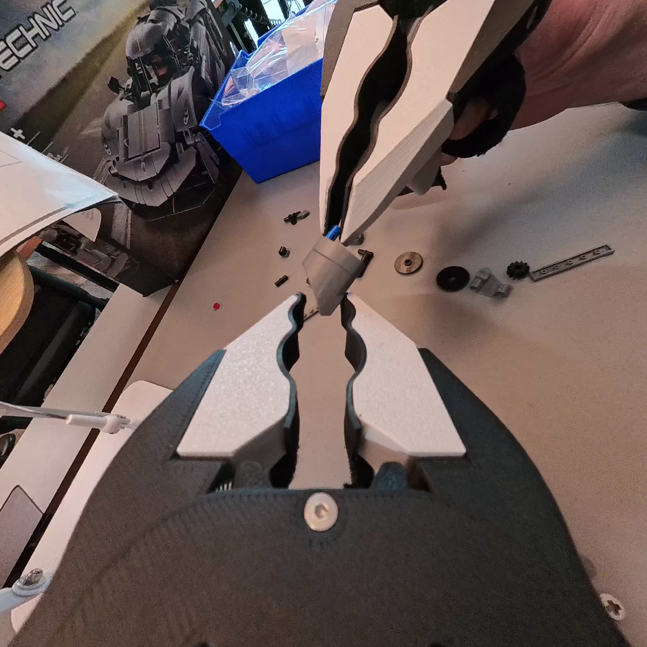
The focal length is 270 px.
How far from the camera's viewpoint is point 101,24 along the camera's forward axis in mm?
295

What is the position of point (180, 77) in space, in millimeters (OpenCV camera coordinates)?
(-195, -336, 371)

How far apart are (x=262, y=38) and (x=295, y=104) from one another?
219 millimetres

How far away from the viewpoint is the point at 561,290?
0.184 meters

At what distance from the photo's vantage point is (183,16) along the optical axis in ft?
1.202

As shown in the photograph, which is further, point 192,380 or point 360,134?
point 360,134

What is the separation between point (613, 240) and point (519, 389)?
0.406 ft

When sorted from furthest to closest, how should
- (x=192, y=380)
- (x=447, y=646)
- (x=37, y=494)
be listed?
(x=37, y=494) → (x=192, y=380) → (x=447, y=646)

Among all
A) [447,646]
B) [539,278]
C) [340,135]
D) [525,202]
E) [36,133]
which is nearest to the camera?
[447,646]

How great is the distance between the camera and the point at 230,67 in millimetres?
435

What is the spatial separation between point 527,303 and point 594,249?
5.5 cm

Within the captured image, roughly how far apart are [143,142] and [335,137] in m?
0.349

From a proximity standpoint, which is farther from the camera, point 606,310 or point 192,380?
point 606,310

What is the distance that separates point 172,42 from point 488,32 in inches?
17.86

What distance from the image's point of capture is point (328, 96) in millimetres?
129

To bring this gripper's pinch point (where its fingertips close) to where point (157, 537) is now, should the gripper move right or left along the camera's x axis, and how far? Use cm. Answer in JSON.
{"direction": "left", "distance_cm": 2.8}

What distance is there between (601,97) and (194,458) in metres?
0.291

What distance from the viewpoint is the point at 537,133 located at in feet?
0.823

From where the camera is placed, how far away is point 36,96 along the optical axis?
261mm

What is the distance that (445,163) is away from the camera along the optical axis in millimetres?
185

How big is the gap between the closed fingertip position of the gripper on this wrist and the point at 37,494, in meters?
0.431

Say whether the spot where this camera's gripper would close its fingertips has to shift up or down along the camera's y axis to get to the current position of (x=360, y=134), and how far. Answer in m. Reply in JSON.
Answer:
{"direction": "up", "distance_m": 0.071}

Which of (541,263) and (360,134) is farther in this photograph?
(541,263)

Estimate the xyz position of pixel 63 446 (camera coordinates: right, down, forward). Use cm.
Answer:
(-32.5, 15.3, 33.9)

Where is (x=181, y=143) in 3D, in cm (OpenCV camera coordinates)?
(-20.0, -25.3, 38.2)

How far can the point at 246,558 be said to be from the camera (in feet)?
0.143

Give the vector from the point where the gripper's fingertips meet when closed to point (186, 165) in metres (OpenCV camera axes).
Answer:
(-0.198, -0.212, 0.241)
